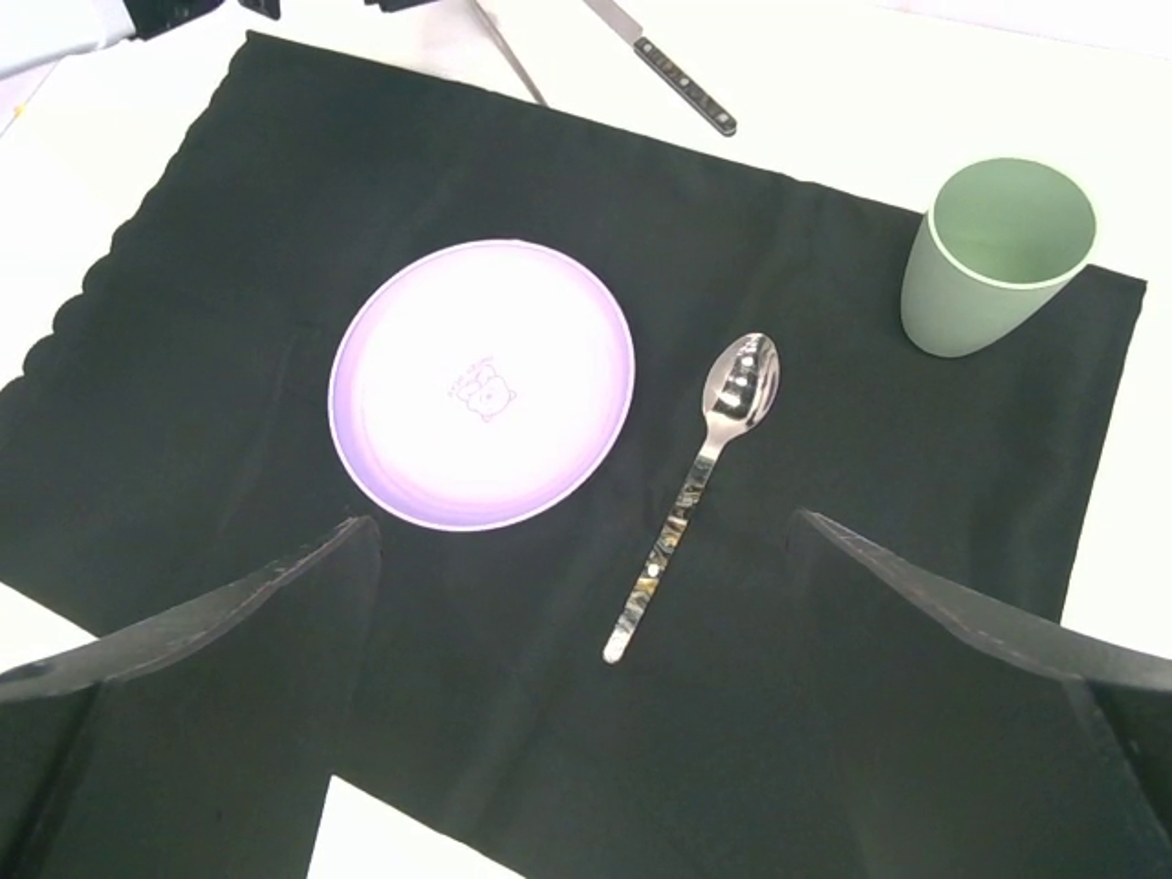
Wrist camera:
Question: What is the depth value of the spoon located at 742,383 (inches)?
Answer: 16.7 inches

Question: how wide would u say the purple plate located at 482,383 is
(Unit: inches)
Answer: 7.8 inches

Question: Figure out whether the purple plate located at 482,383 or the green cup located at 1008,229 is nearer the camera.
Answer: the green cup

